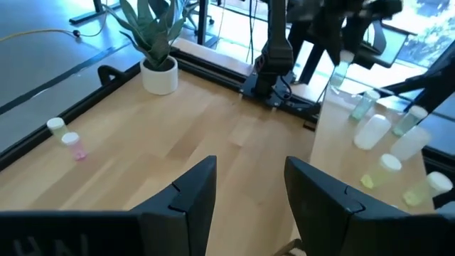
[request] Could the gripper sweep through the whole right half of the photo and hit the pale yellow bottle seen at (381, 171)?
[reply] Yes
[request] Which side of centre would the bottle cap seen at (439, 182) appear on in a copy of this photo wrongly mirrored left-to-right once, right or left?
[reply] Left
